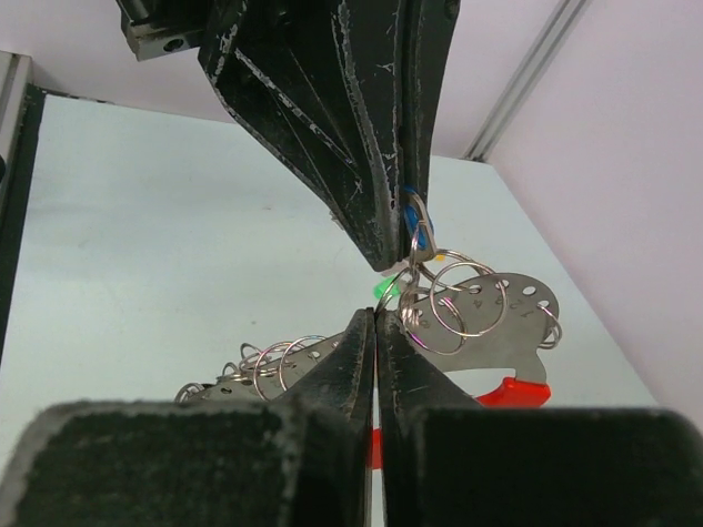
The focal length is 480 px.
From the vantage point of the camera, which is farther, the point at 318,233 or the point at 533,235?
the point at 533,235

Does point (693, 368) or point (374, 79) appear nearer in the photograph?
point (374, 79)

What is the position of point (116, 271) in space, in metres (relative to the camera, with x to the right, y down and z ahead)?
(-0.219, 0.007, 0.456)

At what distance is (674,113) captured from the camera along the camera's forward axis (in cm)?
60.1

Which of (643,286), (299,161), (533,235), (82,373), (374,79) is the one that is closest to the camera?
(374,79)

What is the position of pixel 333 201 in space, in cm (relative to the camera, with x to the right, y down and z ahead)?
(-0.5, -2.0, 15.3)

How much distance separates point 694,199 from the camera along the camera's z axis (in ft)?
1.898

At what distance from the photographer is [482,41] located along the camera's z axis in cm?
76.4

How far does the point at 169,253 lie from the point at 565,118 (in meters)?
0.637

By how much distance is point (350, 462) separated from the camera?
49 mm

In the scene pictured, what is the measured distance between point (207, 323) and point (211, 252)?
0.091 m

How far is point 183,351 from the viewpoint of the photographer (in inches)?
16.73

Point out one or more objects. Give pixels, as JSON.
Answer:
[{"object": "keyring", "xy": [498, 320]}, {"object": "small green tag", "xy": [387, 287]}]

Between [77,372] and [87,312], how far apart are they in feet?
0.188

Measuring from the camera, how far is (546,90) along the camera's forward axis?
0.792 m

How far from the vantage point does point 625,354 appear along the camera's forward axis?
0.654 meters

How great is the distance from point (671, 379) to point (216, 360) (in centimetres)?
56.8

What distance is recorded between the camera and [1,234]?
0.442 meters
